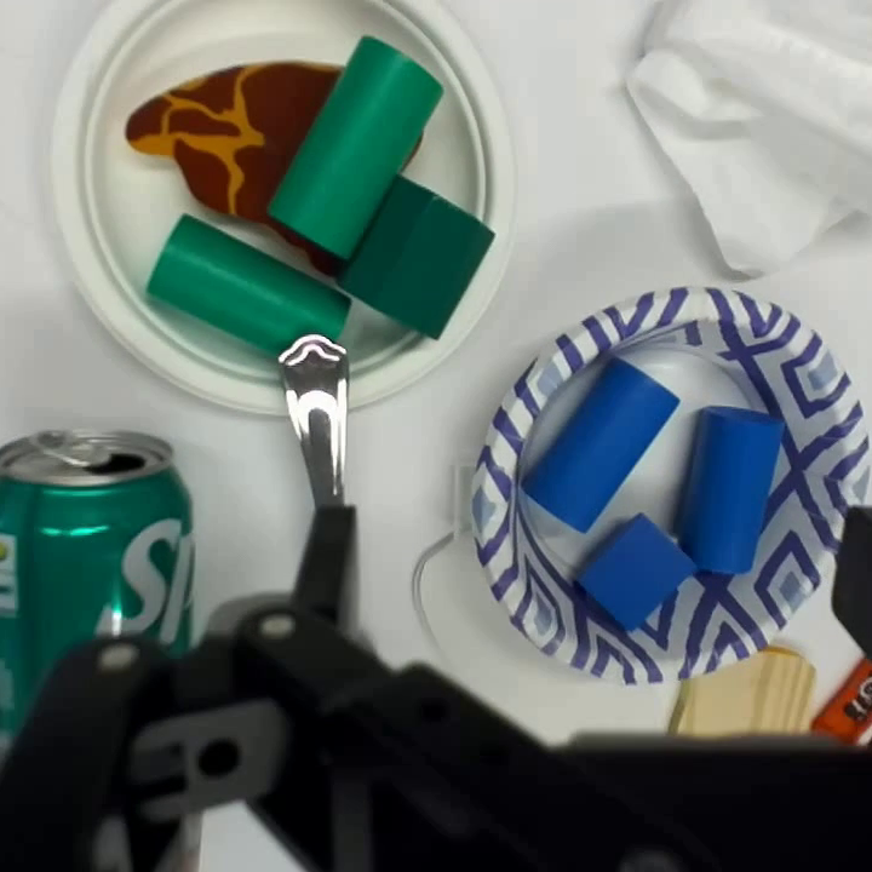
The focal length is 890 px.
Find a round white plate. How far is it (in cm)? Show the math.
Pixel: (720, 346)
Edges: (527, 637), (811, 330)
Size in the image = √((811 - 527)² + (637 - 330)²) = 418 px
Real size ≈ 15.4 cm
Distance = focal length · real size / size in the image = 890 · 15.4 / 418 = 32.8 cm
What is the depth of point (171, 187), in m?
0.300
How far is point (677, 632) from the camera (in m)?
0.359
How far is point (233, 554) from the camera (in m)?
0.343
